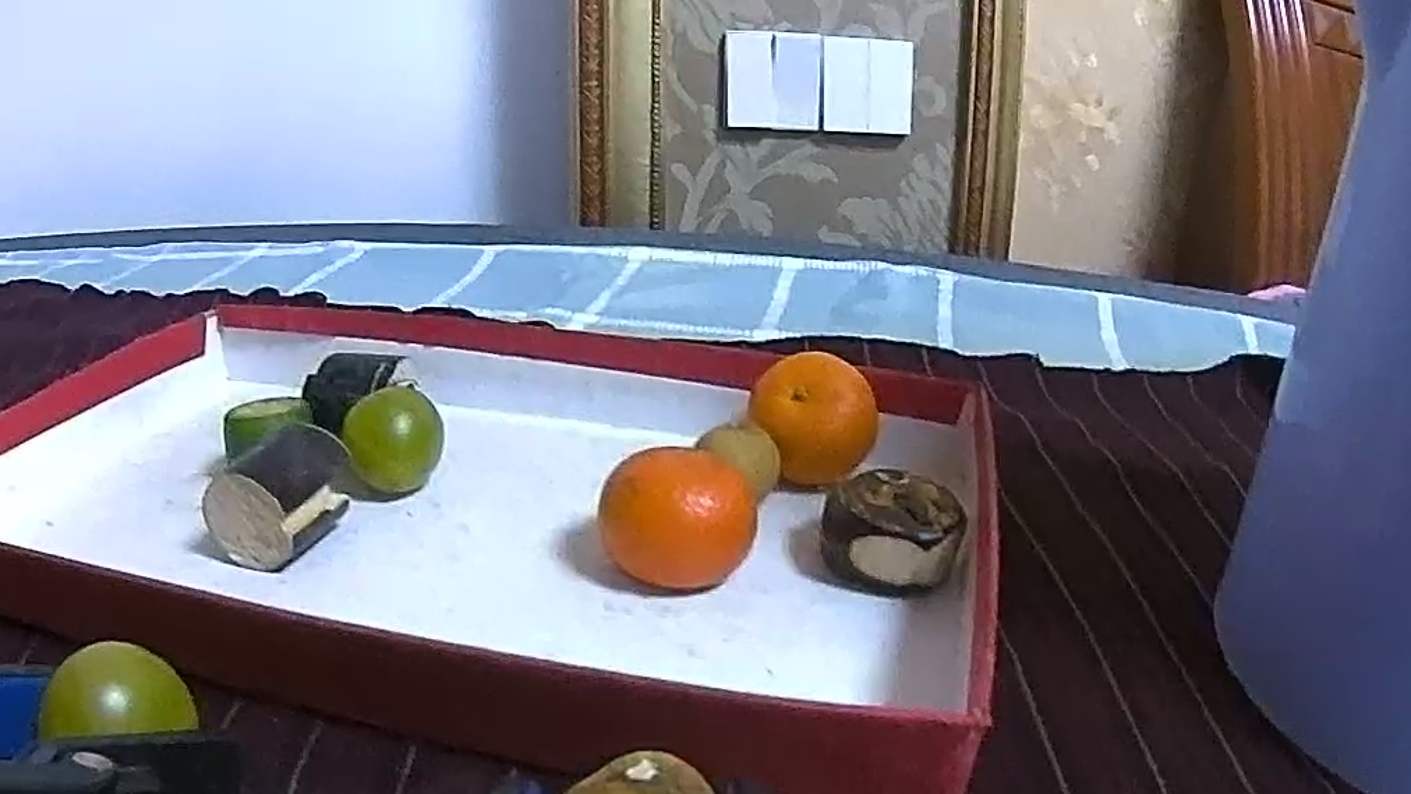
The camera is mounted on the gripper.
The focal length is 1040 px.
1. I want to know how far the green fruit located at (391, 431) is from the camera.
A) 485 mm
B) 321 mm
B
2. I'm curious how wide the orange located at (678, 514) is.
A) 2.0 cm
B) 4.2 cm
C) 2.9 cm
B
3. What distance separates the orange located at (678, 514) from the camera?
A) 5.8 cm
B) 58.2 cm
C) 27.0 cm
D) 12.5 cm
C
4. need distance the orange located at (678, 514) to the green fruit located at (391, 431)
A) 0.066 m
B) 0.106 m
B
